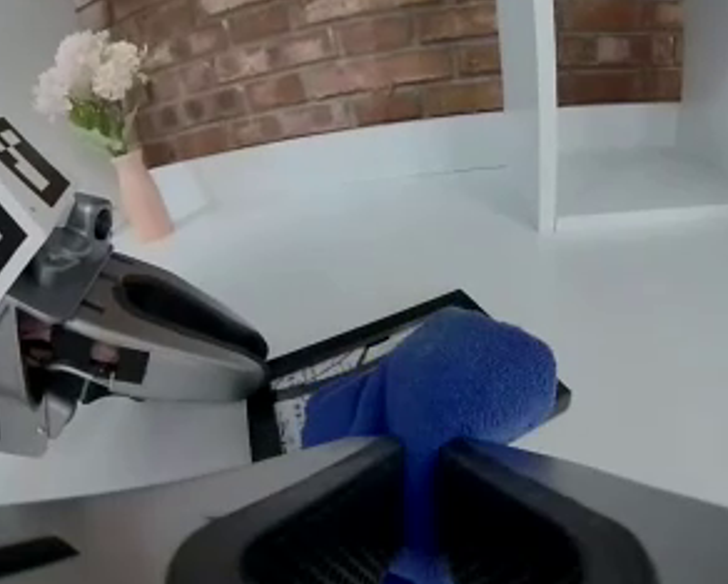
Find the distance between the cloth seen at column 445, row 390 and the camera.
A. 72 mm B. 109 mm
B
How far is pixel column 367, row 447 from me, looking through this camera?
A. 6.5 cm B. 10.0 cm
B
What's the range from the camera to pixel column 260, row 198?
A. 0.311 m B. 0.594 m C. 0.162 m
B
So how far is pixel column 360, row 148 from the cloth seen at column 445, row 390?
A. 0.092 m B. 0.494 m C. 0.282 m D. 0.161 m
B
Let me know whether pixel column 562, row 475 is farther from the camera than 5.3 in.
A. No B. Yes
A
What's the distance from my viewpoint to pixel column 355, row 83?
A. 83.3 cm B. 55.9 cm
B
